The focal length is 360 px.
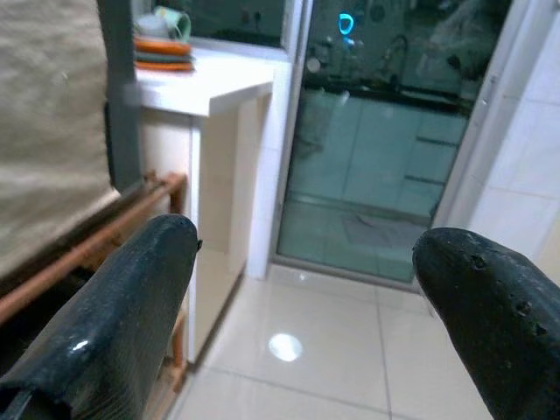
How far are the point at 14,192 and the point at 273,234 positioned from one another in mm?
946

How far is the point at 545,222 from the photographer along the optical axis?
3.204ft

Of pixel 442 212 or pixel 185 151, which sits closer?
pixel 185 151

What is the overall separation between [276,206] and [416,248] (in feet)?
3.64

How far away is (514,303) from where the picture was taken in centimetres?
6.5

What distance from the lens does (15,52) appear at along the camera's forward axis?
1.092 ft

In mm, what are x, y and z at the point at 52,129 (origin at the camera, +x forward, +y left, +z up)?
(390, 252, 80)

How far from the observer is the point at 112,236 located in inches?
20.59

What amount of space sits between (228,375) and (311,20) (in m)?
1.09

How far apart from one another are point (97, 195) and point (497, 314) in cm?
50.4

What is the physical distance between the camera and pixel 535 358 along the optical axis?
0.199 ft

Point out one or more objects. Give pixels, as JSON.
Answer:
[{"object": "white counter", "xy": [210, 82]}]

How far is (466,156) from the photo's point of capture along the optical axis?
1.09m

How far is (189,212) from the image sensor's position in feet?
2.42

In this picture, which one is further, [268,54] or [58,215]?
[268,54]

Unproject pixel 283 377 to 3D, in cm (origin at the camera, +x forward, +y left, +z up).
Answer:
(98.6, -1.3, -50.1)

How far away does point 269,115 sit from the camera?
107.0 centimetres

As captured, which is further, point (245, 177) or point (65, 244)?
point (245, 177)
